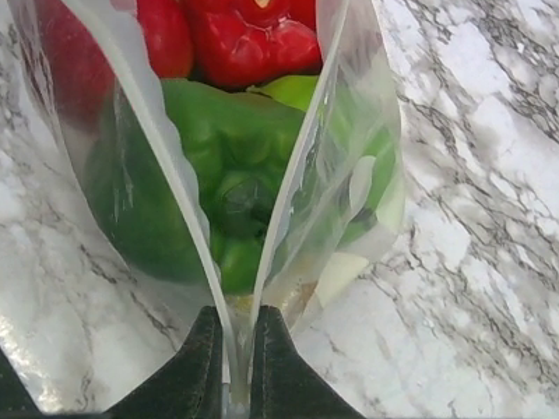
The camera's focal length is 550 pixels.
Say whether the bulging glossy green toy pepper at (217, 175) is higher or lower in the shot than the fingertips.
higher
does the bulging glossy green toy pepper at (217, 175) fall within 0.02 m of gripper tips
no
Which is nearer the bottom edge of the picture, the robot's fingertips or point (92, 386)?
point (92, 386)
